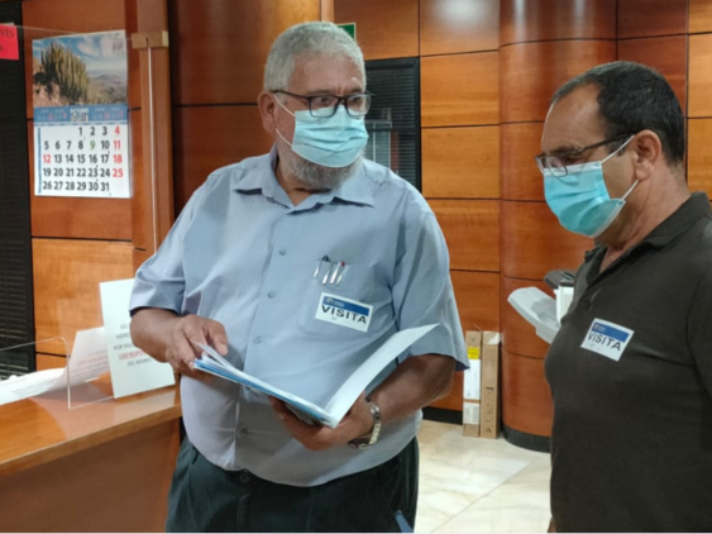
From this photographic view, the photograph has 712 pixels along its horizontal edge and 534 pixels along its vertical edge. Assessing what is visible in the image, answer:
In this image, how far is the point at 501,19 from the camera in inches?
201

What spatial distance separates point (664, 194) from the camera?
1430 mm

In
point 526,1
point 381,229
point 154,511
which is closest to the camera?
point 381,229

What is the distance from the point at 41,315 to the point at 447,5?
3633 mm

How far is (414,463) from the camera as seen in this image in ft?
6.49

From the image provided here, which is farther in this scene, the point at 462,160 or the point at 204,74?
the point at 462,160

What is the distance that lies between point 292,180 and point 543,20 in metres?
3.37

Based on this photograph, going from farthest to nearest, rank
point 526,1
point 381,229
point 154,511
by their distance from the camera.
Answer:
1. point 526,1
2. point 154,511
3. point 381,229

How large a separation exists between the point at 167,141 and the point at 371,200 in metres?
1.30

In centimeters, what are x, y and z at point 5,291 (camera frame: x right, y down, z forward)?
(-104, 7, 263)

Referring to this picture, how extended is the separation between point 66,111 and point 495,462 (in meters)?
3.23

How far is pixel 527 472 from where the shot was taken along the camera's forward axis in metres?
4.87

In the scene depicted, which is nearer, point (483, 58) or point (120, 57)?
point (120, 57)

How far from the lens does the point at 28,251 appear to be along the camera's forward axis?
2.80 meters

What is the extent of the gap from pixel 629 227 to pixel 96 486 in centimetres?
186

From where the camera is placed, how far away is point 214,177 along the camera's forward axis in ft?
6.62

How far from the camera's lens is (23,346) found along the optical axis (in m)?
2.71

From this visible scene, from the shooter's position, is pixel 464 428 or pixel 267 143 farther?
pixel 464 428

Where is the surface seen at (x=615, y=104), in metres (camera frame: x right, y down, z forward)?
(0.42, -0.26, 1.43)

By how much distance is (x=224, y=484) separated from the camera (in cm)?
186

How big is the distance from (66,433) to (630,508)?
1.65 metres

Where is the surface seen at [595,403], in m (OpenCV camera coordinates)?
(0.38, 0.22, 1.40)

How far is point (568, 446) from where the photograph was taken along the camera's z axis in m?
1.47
